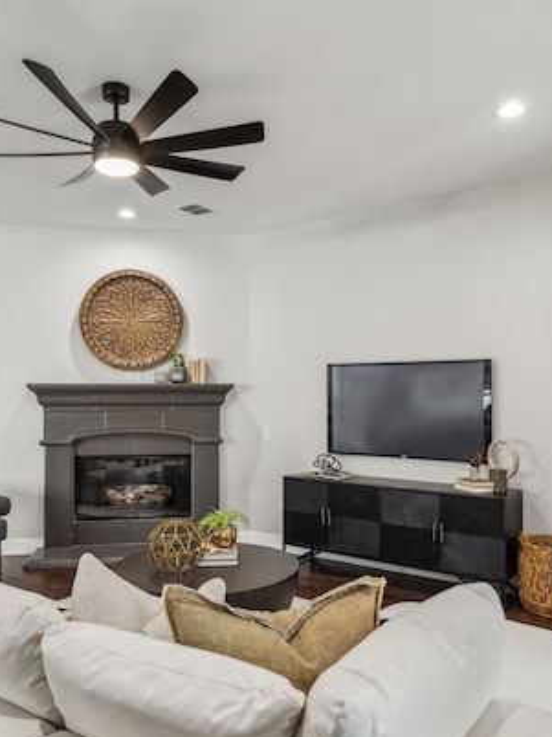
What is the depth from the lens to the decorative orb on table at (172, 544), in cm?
323.4
